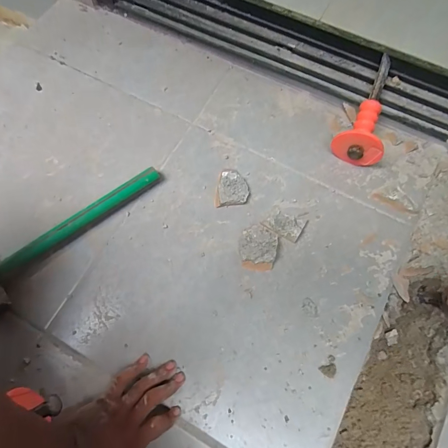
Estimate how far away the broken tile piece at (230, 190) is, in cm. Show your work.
Endpoints: (232, 169), (232, 205)
Physical size: about 5.8 cm
Size in the image = 205 - 169 = 36 px
Focal length: about 330 px
Distance = focal length * physical size / size in the image = 330 * 5.8 / 36 = 53.2 cm
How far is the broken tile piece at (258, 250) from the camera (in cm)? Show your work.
Endpoints: (258, 223), (257, 270)
Physical size: about 7.0 cm
Size in the image = sqrt((258 - 257)^2 + (270 - 223)^2) = 47 px
Distance = focal length * physical size / size in the image = 330 * 7.0 / 47 = 49.1 cm
